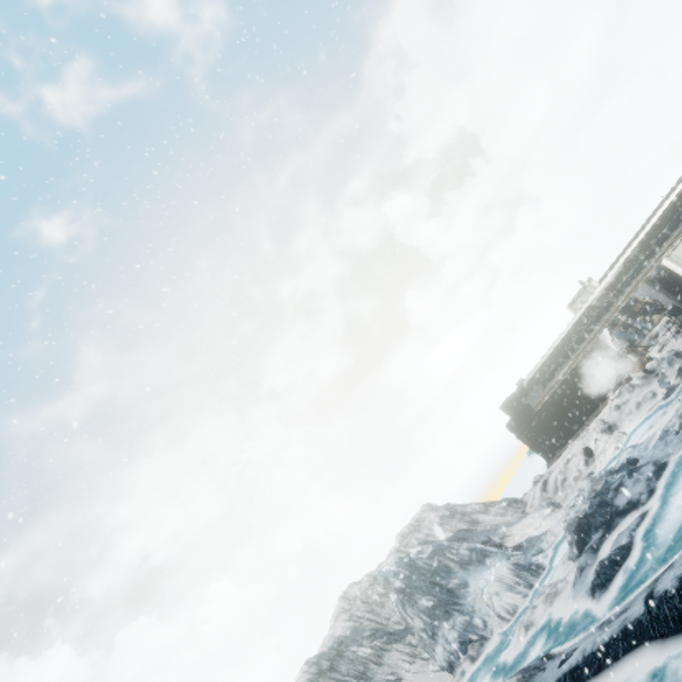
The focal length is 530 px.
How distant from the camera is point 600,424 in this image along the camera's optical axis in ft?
92.4

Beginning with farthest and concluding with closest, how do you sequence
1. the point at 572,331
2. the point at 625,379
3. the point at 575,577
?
1. the point at 572,331
2. the point at 625,379
3. the point at 575,577

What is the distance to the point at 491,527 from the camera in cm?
3036

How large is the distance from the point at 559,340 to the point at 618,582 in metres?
23.4

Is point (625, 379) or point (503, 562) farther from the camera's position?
point (625, 379)

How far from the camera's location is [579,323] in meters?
33.9

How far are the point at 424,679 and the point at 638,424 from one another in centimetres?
1571

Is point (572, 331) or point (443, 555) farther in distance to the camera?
point (572, 331)

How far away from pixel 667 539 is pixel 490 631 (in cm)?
1048

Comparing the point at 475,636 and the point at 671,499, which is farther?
the point at 475,636

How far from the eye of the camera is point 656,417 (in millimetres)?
23909

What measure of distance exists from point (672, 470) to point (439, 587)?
44.9 feet

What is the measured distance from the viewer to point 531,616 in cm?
1787

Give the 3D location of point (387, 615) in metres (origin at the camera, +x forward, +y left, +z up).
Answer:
(28.07, -2.67, -15.06)

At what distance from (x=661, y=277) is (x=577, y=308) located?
26.5 feet

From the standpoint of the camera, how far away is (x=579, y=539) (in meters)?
18.3

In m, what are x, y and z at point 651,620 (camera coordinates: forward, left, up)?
(10.57, -6.57, -5.90)

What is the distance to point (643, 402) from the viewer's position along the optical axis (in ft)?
83.8

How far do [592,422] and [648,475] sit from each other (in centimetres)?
1237

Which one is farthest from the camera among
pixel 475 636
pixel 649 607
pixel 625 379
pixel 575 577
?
pixel 625 379

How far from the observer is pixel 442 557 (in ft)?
91.9

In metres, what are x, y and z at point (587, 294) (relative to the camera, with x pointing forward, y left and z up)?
(36.18, -17.31, 3.17)

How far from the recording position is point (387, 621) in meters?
27.7
